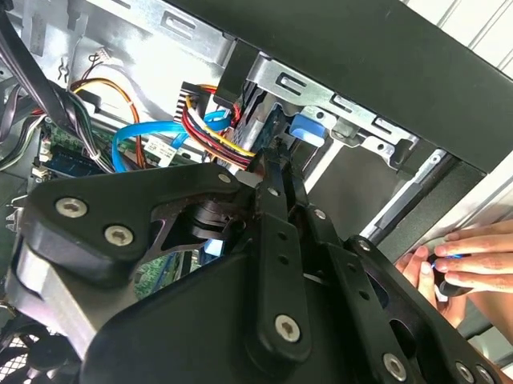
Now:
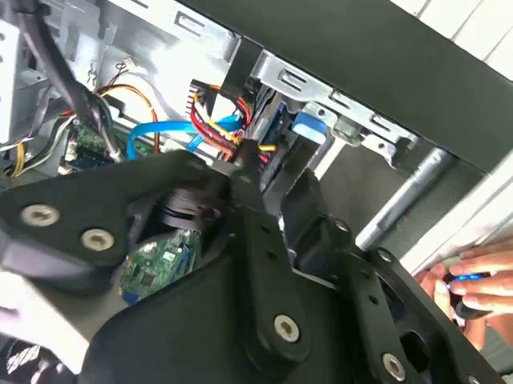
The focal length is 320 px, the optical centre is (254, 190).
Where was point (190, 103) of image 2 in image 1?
[181, 107]
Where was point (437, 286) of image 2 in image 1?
[422, 268]
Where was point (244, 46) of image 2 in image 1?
[239, 49]
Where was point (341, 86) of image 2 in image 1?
[343, 90]
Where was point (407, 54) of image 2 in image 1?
[412, 56]
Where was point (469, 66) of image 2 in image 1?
[474, 67]
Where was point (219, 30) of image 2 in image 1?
[211, 32]
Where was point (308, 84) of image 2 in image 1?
[308, 88]
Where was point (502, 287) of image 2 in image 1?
[482, 265]
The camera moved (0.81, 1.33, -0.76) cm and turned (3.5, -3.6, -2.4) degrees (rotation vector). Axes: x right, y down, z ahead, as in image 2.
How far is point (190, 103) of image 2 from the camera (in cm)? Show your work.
In image 1: (181, 107)
Lens distortion: small
With the camera's turn undone = (181, 107) rotated by (-3.5, 3.6, 2.4) degrees = (206, 126)
Disparity in y = 126 − 103 = 23 px
Pixels from centre = 126 − 190 = -64 px
Depth = (focal length × move down − pixels from centre × move ahead) / disparity = (320 × 1.33 − (-64) × (-0.76)) / 23 = (425.6 − 48.64) / 23 = 376.96 / 23 = 16.4 cm
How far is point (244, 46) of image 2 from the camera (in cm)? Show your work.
In image 1: (239, 49)
Lens distortion: small
With the camera's turn undone = (239, 49) rotated by (-3.5, 3.6, 2.4) degrees = (265, 72)
Disparity in y = 72 − 46 = 26 px
Pixels from centre = 72 − 190 = -118 px
Depth = (focal length × move down − pixels from centre × move ahead) / disparity = (320 × 1.33 − (-118) × (-0.76)) / 26 = (425.6 − 89.68) / 26 = 335.92 / 26 = 12.9 cm
